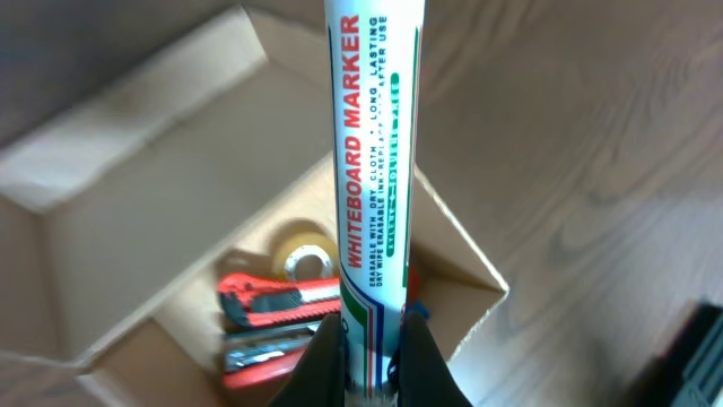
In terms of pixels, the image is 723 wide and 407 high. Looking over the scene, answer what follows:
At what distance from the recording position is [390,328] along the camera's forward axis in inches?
3.04

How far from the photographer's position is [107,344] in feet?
0.55

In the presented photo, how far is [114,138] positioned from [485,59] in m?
0.32

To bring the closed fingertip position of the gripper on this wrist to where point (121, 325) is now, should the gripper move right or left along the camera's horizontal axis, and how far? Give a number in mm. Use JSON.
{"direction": "left", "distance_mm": 112}

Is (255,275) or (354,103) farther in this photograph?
(255,275)

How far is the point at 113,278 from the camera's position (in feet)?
0.61

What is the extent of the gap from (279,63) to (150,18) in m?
0.10

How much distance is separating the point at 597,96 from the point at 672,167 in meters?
0.13

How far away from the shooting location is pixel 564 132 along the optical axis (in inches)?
14.78

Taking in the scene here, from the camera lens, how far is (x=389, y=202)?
0.06 meters

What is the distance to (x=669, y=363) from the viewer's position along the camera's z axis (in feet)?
1.31

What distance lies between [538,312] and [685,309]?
8.12 inches

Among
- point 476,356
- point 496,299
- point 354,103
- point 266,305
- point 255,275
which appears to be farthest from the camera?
point 476,356

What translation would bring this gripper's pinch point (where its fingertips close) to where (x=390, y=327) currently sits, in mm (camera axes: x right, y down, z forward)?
(7, -8, -18)

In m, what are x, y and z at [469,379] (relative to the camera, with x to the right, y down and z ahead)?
(0.095, 0.158, 0.329)

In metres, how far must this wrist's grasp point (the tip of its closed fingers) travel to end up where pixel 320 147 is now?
0.13

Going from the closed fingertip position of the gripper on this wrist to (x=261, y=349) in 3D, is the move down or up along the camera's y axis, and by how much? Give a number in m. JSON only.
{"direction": "down", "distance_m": 0.072}

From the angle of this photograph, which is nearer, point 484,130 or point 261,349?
point 261,349

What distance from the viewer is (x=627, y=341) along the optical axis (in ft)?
1.27

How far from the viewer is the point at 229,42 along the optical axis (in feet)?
0.87

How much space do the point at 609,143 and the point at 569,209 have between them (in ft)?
0.30

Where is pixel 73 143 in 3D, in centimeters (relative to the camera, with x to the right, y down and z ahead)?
(-18.8, -4.0, 23.6)

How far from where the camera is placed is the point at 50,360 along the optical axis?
157 millimetres

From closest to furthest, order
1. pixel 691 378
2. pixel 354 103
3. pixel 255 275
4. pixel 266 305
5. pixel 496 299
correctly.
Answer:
pixel 354 103
pixel 496 299
pixel 266 305
pixel 255 275
pixel 691 378

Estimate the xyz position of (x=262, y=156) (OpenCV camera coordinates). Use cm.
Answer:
(-5.9, -2.8, 21.4)

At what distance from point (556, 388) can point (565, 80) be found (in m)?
0.31

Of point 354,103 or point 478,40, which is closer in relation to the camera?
point 354,103
